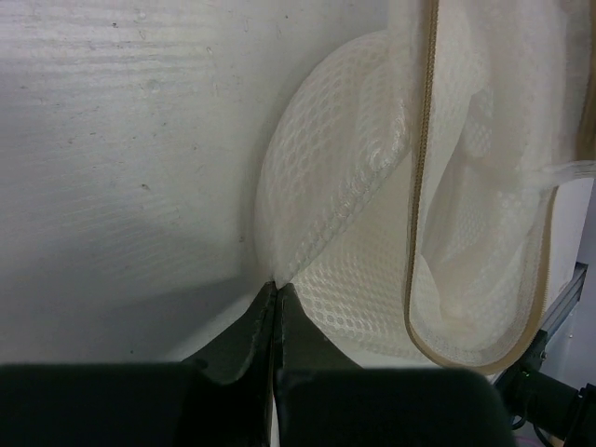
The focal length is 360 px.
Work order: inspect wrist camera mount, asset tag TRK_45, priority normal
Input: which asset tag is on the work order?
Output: TRK_45
Input: Has the spot at pixel (142, 84) got more than 6 cm of space between it and the camera?
Output: Yes
Input: Compute the depth of the laundry bag located at (345, 186) in camera coordinates. Measure in centimeters. Digits only.
Output: 13
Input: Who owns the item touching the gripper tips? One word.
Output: Unknown
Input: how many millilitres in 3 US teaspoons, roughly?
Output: Three US teaspoons is about 15 millilitres.
Input: Kindly provide the distance between the laundry bag located at (345, 186) and the spot at pixel (142, 46). Measure in centimeters. Digits only.
Output: 8
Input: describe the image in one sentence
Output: A black gripper's tips are at a whitish mesh item with tan edging, lying on a pale, speckled surface.
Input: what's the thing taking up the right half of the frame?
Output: It looks like a white mesh bag with a tan zipper or trim.
Input: Work out whether the spot at pixel (142, 46) or the spot at pixel (234, 116) is the more distant one.
Output: spot at pixel (234, 116)
